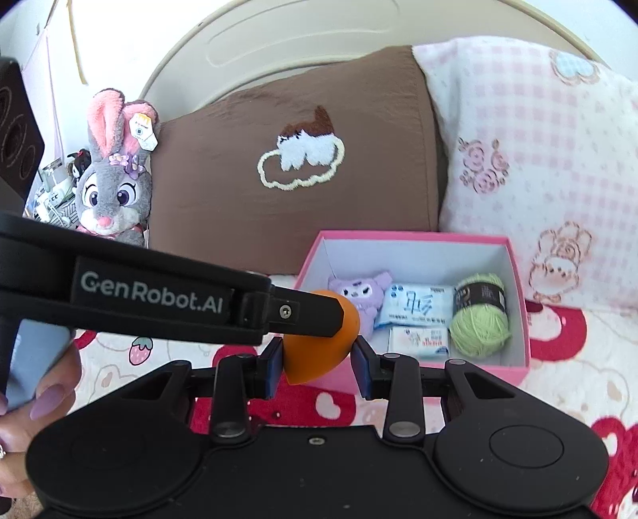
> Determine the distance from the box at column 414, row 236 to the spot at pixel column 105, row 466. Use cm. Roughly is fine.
Straight line: 42 centimeters.
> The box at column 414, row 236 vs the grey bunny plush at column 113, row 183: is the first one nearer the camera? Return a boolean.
True
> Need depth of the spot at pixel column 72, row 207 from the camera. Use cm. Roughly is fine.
It's roughly 97 centimeters from the lens.
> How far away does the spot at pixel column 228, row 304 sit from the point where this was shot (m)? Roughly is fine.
It's 0.07 meters away.
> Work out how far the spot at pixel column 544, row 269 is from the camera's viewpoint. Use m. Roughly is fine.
0.35 meters or so.
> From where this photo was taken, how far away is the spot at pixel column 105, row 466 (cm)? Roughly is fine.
Roughly 4 centimeters from the viewpoint.
